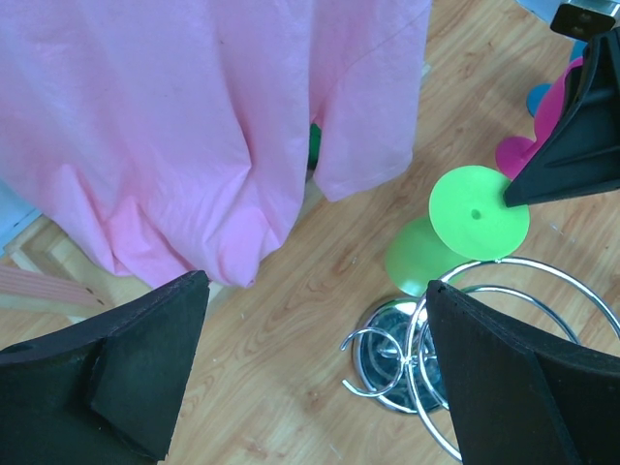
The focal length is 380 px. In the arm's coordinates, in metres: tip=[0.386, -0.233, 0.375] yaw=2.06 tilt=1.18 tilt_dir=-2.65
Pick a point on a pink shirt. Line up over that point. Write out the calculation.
Pink shirt: pixel (156, 116)
Spot straight below the gripper: (319, 333)
Error right in the picture ≈ -0.146 m
Error up in the picture ≈ 0.171 m
Picture right, in the arm's axes = (cos(yaw), sin(yaw)) = (cos(2.06), sin(2.06)) = (-0.470, 0.883)
Picture up, in the arm's axes = (-sin(yaw), cos(yaw)) = (-0.883, -0.470)
Move = error right × picture right + error up × picture up = -0.146 × (-0.470, 0.883) + 0.171 × (-0.883, -0.470) = (-0.082, -0.209) m
Target = tip + move = (0.386, -0.233) + (-0.082, -0.209) = (0.304, -0.442) m
Length of the move = √((-0.082)² + (-0.209)²) = 0.225 m
Lined up before moving (within 0.02 m)? 0.225 ≥ 0.02, so no
